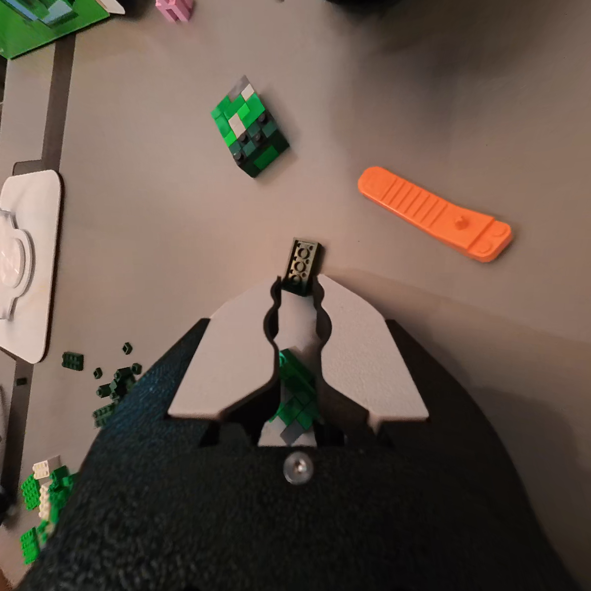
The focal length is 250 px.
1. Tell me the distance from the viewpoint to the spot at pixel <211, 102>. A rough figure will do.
0.19 m
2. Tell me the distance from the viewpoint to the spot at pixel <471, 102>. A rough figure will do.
0.12 m
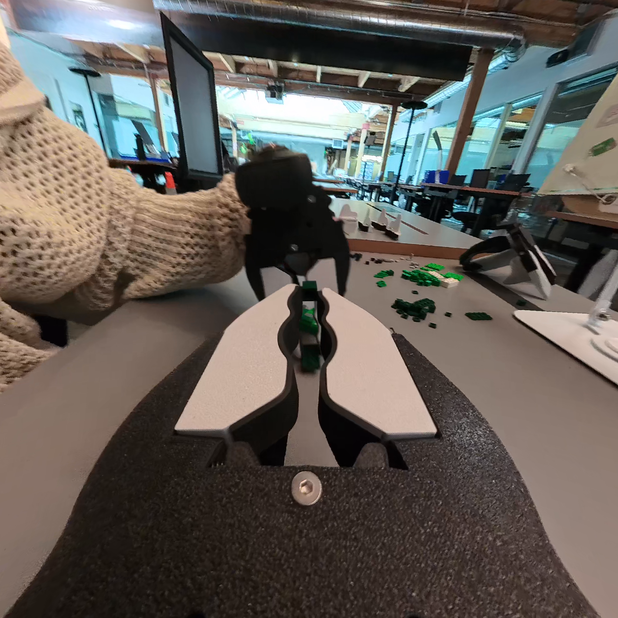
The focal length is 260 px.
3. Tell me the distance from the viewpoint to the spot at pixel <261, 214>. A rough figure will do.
0.22 m
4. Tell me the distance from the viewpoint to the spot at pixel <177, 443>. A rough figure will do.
0.06 m
